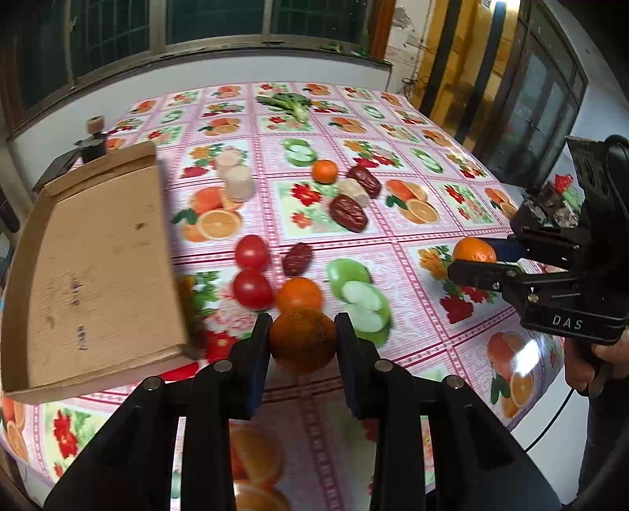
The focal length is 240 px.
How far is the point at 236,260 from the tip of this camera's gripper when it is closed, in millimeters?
83

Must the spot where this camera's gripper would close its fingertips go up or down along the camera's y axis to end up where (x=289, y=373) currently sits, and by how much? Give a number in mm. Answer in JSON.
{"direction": "down", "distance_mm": 44}

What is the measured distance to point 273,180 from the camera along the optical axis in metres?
0.288

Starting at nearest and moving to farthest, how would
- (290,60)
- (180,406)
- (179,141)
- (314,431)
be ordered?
(180,406)
(314,431)
(179,141)
(290,60)

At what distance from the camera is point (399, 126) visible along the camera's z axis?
0.492m

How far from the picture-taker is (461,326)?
0.594 ft

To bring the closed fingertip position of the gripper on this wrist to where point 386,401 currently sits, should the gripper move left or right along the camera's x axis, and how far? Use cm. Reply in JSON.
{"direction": "right", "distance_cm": 2.7}

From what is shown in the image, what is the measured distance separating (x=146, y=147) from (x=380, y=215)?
32.9cm

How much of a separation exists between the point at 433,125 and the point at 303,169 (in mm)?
508

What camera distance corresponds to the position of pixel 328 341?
10.2cm

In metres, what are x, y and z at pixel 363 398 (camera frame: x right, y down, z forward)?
(0.020, 0.046, 0.068)

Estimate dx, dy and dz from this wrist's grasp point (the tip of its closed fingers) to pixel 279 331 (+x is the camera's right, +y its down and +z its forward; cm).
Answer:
(-1.0, -0.2, -2.8)

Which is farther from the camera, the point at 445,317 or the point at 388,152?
the point at 388,152

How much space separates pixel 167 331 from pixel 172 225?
4.67 inches

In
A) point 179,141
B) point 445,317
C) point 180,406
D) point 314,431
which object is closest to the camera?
point 180,406

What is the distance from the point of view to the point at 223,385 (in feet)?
0.231

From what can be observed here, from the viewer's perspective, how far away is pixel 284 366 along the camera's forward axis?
104 millimetres

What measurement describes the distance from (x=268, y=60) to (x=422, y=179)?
4.014 ft

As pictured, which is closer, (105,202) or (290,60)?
(105,202)

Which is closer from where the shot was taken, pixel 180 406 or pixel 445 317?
pixel 180 406

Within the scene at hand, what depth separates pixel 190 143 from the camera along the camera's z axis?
339 millimetres

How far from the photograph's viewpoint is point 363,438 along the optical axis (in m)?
0.121

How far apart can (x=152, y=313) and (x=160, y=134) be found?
379mm

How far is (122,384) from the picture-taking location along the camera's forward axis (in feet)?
0.393

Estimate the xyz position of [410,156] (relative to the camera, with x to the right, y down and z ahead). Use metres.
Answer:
(0.197, -0.184, 0.383)

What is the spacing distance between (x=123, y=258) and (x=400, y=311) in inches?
10.21

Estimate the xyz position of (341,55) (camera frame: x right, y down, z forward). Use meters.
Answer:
(0.228, -1.171, 1.030)
